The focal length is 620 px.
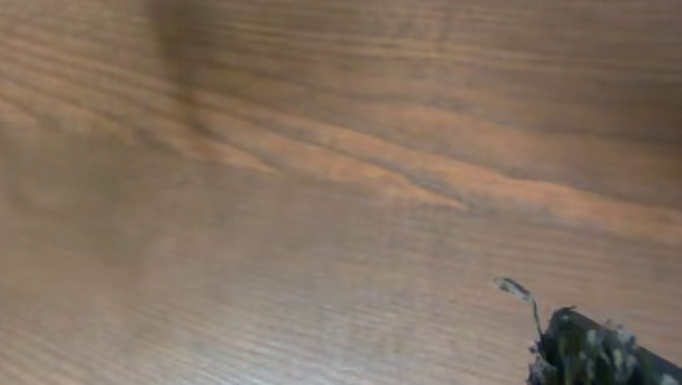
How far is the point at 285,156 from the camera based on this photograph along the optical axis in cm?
35.6

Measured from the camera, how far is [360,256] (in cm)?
33.2

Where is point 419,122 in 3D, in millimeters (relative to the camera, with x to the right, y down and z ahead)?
(41, -38, 342)

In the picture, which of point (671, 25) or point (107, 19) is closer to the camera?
point (671, 25)

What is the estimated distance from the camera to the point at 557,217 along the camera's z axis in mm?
315

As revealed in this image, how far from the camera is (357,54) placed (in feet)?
1.181

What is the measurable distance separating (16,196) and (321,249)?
0.724 feet

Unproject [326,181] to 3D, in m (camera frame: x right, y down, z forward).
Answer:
(-0.009, -0.007, 0.346)

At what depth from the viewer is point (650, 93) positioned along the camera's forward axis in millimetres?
319

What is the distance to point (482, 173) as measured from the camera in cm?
32.8

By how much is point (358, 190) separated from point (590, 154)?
112mm

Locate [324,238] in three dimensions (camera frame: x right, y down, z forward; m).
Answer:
(-0.010, 0.024, 0.339)

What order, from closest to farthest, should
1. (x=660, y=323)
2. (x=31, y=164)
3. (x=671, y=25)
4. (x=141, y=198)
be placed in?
(x=660, y=323)
(x=671, y=25)
(x=141, y=198)
(x=31, y=164)

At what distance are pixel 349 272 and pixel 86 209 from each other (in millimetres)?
176

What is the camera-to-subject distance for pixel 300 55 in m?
0.368

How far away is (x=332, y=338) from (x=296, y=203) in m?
0.075

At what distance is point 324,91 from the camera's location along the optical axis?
0.359 meters

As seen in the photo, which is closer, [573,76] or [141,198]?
[573,76]

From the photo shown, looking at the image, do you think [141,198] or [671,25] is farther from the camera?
[141,198]

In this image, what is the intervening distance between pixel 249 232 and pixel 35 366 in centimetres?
16.2

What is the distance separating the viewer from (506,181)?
0.325m

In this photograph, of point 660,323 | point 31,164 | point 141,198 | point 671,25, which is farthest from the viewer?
point 31,164

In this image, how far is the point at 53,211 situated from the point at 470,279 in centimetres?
26.2
